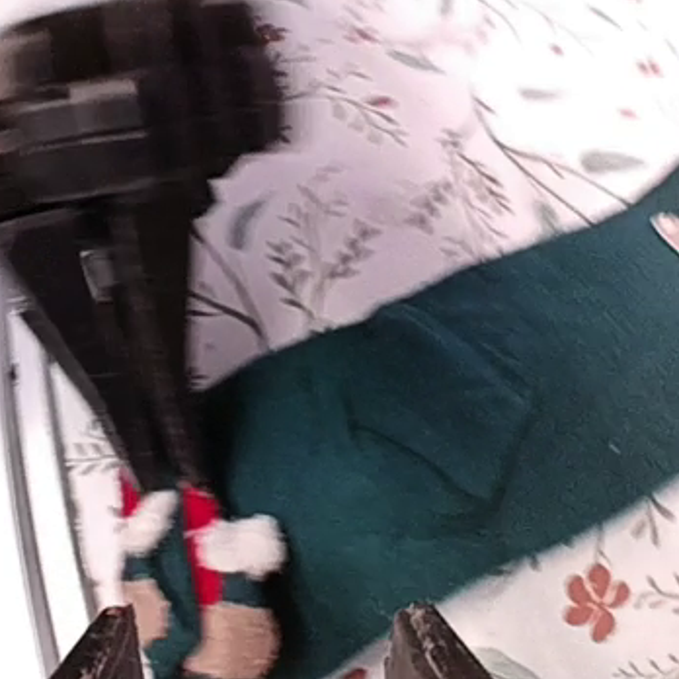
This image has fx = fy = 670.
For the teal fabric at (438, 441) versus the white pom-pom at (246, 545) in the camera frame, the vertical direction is up.
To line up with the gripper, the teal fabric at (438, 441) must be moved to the left in this image.
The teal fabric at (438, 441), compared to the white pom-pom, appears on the right side in the image.
